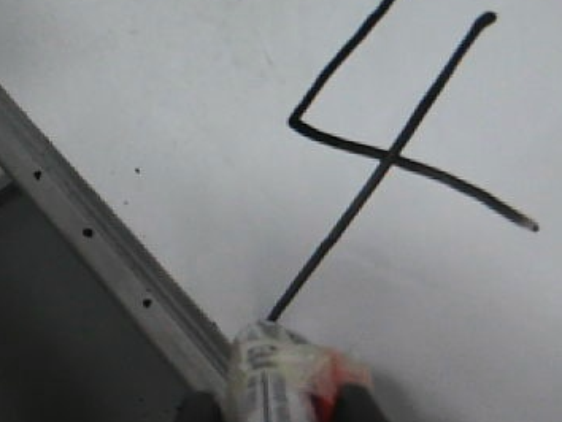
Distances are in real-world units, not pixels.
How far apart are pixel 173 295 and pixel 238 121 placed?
0.055 metres

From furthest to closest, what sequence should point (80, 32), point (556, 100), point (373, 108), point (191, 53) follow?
point (80, 32) > point (191, 53) > point (373, 108) > point (556, 100)

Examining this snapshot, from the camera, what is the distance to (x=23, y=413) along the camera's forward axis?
116.5 cm

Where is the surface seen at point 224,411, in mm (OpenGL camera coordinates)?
(-8, -28, -108)

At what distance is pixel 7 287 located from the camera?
4.152 feet

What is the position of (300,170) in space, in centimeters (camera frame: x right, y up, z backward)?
(0.5, 1.0, -19.4)

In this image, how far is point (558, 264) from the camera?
0.157 m

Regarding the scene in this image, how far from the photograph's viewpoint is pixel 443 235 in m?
0.172

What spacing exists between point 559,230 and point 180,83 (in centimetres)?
11.0

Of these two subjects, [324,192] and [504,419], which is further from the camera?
[324,192]

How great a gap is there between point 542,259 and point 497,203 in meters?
0.015

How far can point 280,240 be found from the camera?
19.9 cm

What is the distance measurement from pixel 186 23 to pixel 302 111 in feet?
0.150

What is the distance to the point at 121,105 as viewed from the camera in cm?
23.1

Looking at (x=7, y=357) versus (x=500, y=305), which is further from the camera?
(x=7, y=357)

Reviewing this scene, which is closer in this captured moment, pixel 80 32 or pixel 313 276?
pixel 313 276

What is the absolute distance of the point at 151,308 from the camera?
225 mm

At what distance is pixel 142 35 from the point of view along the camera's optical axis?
22.4 centimetres

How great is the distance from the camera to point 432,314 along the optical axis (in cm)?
17.4

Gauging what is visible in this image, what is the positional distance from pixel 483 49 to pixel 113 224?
12.4 centimetres

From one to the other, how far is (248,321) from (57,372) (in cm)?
105.4

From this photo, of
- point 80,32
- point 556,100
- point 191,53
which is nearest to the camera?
point 556,100

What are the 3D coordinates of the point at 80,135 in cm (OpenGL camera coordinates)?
(-6.3, 2.3, -24.4)
